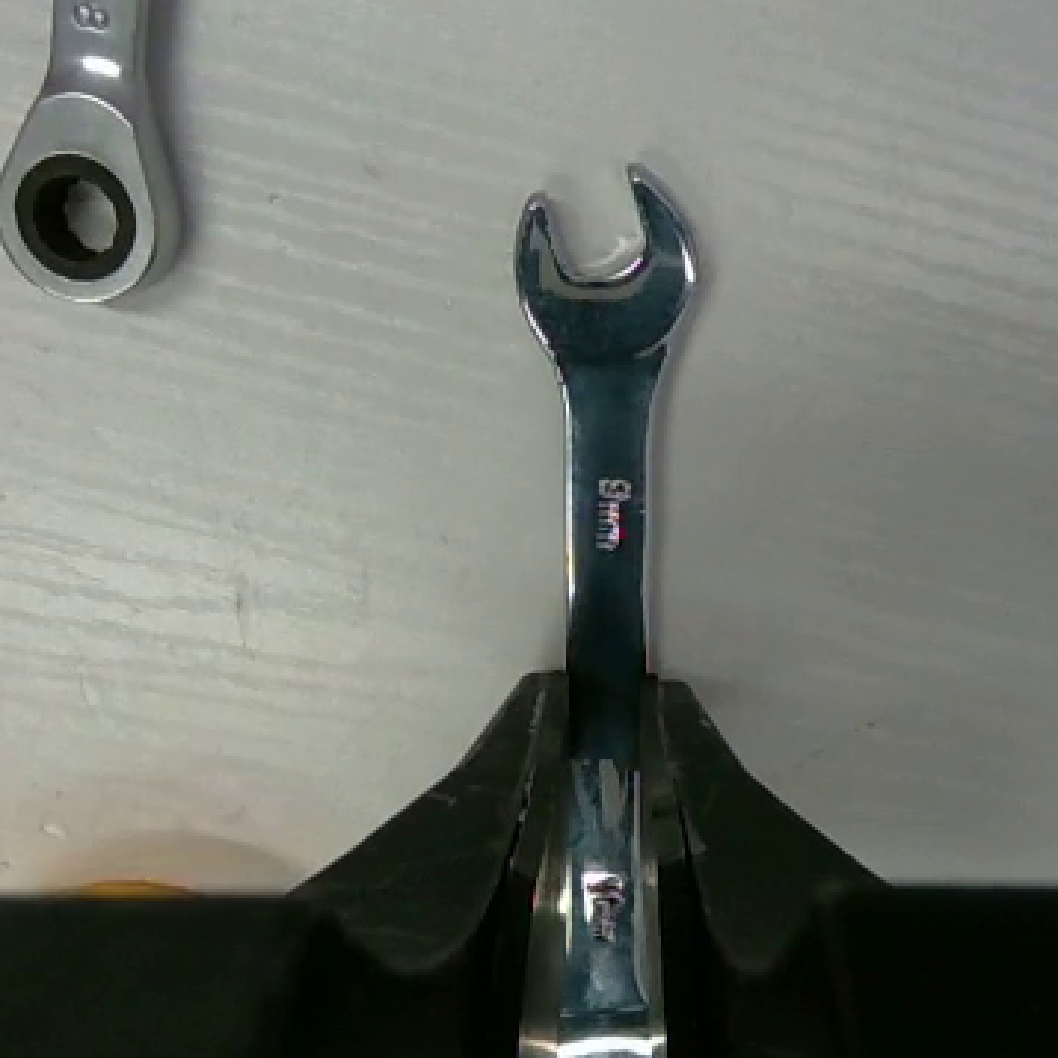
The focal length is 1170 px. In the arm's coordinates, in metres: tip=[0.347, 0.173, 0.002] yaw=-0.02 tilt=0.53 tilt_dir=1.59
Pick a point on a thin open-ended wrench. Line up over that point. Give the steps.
Thin open-ended wrench: pixel (600, 401)
Spot straight below the gripper: (603, 703)
Error right in the picture ≈ 0.000 m
Error up in the picture ≈ 0.039 m
Picture right, in the arm's axes = (cos(yaw), sin(yaw)) = (cos(-0.02), sin(-0.02)) = (1.000, -0.020)
Picture up, in the arm's axes = (-sin(yaw), cos(yaw)) = (0.020, 1.000)
Move = error right · picture right + error up · picture up = 0.000 · (1.000, -0.020) + 0.039 · (0.020, 1.000) = (0.001, 0.039) m
Target = tip + move = (0.347, 0.173) + (0.001, 0.039) = (0.348, 0.212) m
Length of the move = √(0.001² + 0.039²) = 0.039 m
Lined up to begin with (within 0.02 m)? 0.039 ≥ 0.02, so no
